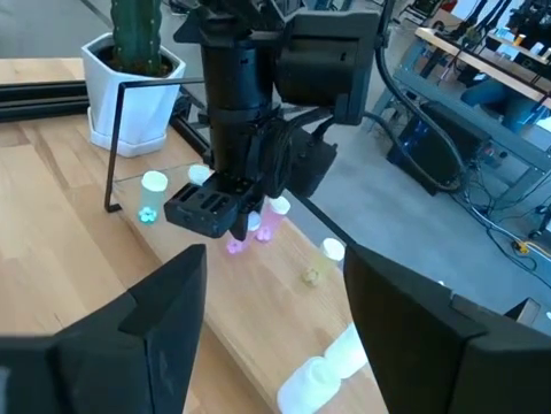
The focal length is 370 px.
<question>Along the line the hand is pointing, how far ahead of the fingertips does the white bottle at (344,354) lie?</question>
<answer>18 centimeters</answer>
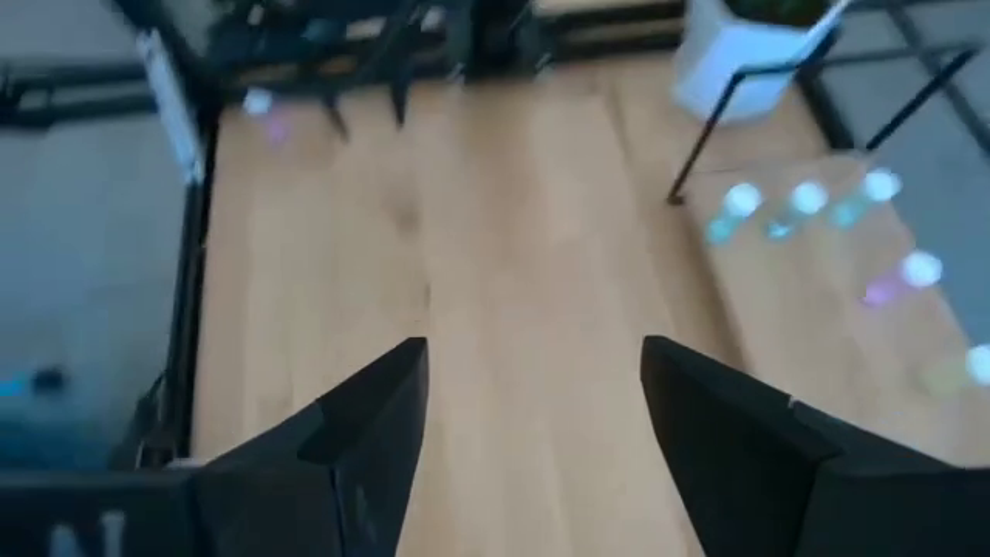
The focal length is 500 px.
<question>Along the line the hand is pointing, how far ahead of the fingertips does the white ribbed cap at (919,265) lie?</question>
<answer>28 centimeters</answer>
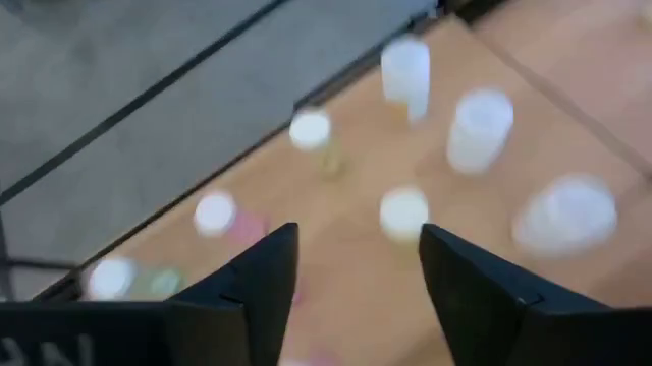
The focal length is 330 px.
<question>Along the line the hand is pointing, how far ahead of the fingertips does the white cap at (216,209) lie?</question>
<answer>9 centimeters</answer>
